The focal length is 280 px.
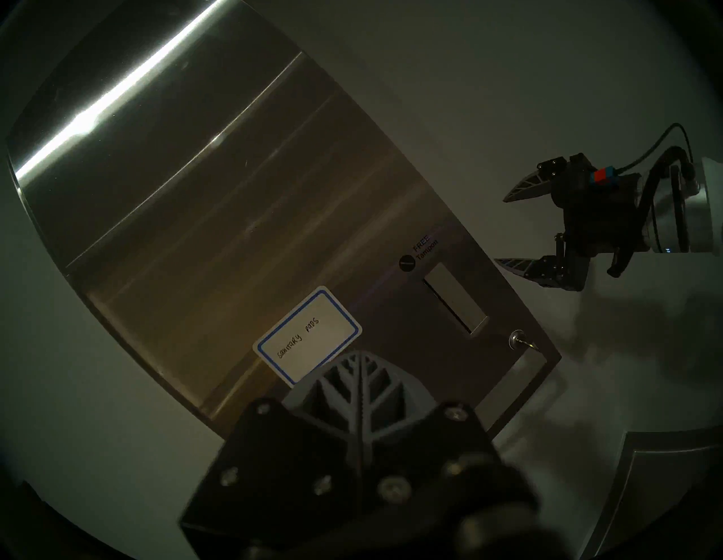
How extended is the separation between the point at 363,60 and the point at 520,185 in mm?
409

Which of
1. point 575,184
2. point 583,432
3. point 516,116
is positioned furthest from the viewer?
point 583,432

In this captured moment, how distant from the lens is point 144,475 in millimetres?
384

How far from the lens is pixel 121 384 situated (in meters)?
0.392

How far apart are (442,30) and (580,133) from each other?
0.968ft

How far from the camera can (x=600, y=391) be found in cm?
63.7

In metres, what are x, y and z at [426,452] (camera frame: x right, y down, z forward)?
(0.016, 0.041, 0.063)

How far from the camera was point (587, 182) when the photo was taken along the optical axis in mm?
190

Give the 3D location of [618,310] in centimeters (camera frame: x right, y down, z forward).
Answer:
(55.5, 6.2, 50.5)

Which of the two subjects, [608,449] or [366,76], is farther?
[608,449]

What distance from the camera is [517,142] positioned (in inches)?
18.52

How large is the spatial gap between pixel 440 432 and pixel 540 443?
0.623 metres

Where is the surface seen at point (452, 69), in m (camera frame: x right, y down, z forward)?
(0.161, -0.373, 0.433)

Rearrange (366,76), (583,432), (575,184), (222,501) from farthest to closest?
(583,432) > (366,76) > (575,184) > (222,501)

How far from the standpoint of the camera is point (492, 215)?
1.880 feet

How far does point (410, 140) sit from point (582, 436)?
31.61 inches

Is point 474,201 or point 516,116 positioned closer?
point 516,116

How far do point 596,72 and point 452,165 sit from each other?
0.313m

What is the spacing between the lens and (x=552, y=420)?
1.720 ft

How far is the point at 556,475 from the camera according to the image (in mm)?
504

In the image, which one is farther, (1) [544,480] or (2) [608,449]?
(2) [608,449]

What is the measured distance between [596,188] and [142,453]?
0.706m

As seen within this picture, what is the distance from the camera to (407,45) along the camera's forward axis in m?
0.433
